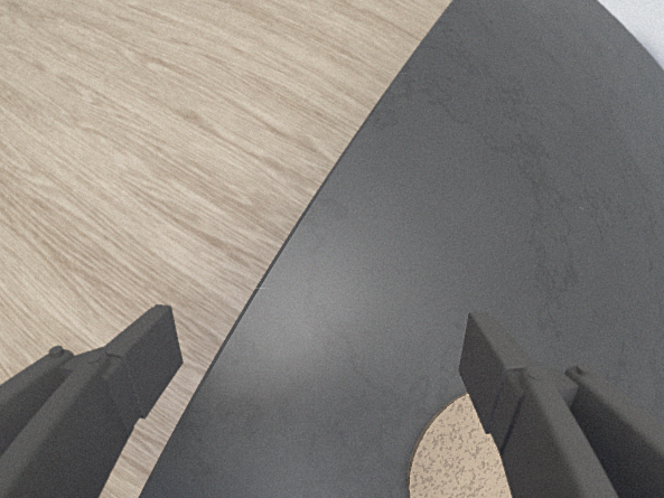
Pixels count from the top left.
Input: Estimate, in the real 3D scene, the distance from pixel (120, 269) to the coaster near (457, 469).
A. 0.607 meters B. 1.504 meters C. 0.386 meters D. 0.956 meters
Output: D
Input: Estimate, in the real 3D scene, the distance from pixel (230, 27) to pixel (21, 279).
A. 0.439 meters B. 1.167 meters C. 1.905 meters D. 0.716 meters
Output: B
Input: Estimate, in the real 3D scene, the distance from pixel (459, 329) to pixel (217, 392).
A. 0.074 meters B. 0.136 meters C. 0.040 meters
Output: B
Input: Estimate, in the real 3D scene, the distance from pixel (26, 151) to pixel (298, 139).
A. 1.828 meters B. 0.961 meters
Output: B
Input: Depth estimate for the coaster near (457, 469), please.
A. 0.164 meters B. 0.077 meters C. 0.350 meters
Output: A
